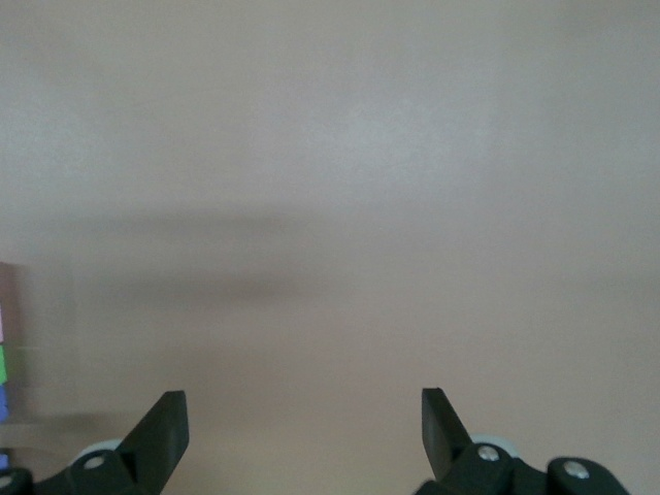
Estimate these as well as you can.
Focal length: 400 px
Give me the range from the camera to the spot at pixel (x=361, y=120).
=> 21.9 inches
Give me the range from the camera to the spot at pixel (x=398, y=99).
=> 21.7 inches
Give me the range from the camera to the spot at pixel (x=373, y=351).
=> 24.5 inches
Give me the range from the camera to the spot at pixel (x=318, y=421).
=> 25.3 inches
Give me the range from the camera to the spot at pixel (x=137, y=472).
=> 4.6 inches
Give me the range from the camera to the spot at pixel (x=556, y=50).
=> 21.4 inches
